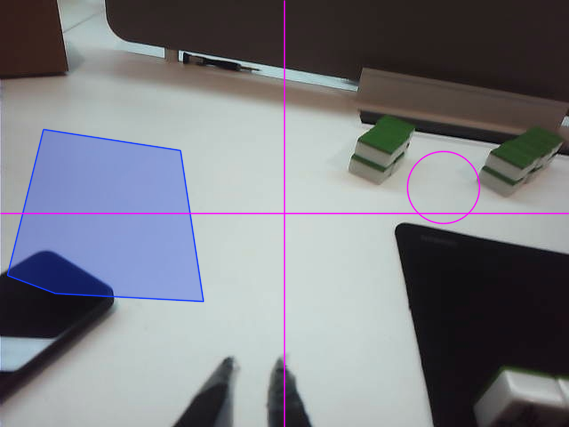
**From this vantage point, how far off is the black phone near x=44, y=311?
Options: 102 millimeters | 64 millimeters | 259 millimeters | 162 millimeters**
259 millimeters

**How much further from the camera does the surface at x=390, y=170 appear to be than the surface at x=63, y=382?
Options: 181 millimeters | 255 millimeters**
255 millimeters

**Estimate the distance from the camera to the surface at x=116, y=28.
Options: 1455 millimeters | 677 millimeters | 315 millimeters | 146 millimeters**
677 millimeters

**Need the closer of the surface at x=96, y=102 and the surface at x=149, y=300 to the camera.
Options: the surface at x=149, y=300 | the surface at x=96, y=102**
the surface at x=149, y=300

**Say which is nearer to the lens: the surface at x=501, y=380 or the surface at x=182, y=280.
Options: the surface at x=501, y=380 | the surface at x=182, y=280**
the surface at x=501, y=380

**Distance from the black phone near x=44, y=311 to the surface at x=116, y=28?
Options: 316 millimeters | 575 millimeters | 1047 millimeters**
575 millimeters

